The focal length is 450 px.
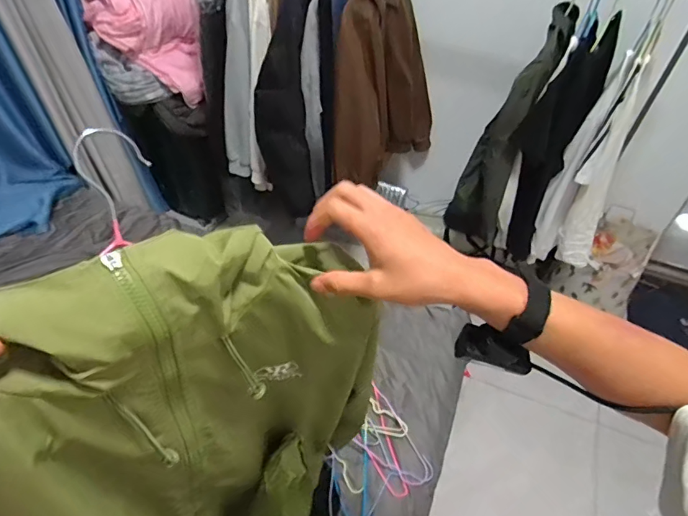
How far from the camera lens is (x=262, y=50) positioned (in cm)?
152.5

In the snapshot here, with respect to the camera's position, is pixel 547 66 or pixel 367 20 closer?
pixel 547 66

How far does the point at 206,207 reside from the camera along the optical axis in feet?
7.583

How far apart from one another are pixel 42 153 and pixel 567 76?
5.984 feet

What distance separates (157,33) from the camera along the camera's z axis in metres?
1.752

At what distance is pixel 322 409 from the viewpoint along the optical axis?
1.926ft

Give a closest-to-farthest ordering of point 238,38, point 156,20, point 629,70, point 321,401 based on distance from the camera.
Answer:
point 321,401 < point 629,70 < point 238,38 < point 156,20

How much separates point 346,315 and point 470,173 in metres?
1.233

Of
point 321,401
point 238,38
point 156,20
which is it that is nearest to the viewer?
point 321,401

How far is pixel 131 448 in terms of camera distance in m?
0.382

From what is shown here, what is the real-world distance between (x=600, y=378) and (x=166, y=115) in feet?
6.636

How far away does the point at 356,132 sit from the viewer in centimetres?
155.4

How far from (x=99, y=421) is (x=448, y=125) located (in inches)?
74.98

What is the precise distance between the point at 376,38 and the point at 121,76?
3.293 feet

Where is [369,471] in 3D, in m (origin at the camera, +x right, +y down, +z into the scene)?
(0.065, 0.518, 1.105)

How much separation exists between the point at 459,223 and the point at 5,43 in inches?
71.56

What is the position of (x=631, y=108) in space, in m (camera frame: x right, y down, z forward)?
(0.823, -0.427, 1.219)

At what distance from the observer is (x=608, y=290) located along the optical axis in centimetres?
171.2

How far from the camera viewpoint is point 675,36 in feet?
4.136

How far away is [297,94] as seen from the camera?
4.911 feet

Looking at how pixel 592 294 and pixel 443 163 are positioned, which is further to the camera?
pixel 443 163

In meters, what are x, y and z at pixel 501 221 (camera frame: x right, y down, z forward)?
(0.564, -0.131, 1.566)

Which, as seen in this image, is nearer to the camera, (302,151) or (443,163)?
(302,151)
